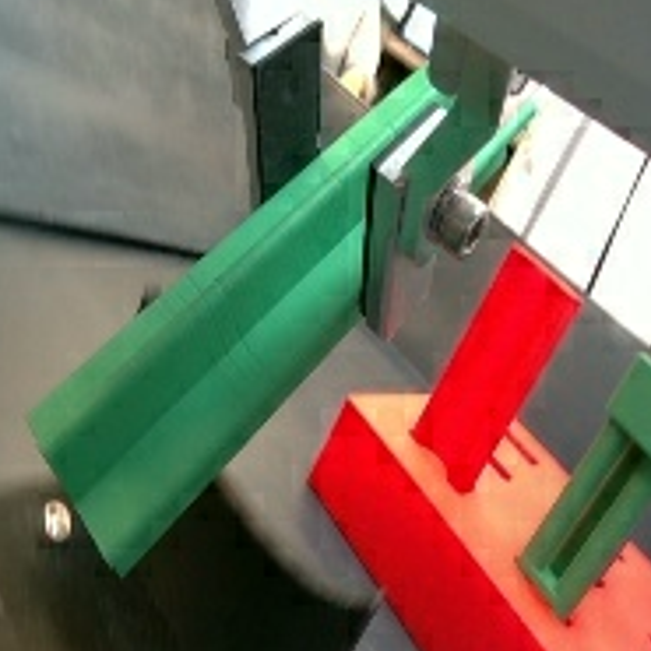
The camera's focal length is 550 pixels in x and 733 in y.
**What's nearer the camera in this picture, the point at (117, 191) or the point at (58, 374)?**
the point at (58, 374)

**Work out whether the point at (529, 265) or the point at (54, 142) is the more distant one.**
the point at (54, 142)

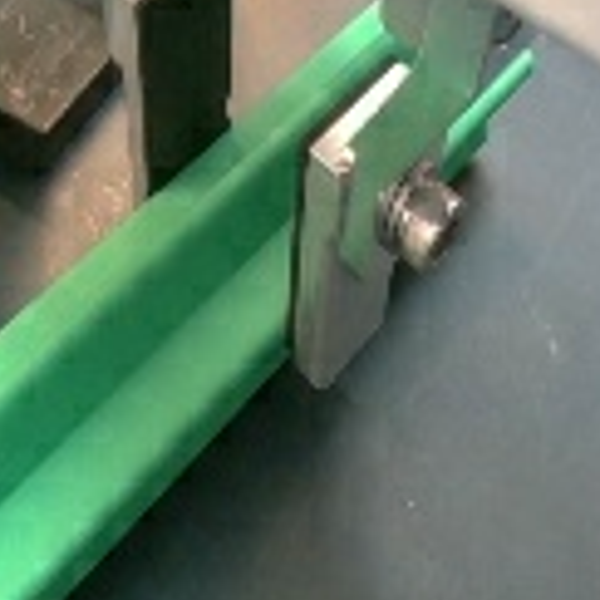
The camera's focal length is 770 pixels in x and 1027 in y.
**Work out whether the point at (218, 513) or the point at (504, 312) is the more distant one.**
the point at (504, 312)

